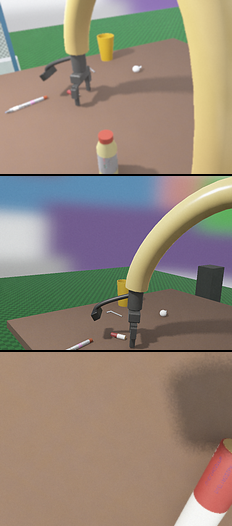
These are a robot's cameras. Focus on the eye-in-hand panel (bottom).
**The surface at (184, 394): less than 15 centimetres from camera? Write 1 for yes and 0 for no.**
1

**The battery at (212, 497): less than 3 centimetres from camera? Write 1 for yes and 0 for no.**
0

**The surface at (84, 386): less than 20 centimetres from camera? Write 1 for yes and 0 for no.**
1

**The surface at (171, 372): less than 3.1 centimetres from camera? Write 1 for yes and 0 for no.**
0

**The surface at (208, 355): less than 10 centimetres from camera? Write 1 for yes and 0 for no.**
1

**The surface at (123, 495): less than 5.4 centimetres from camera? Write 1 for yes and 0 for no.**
0

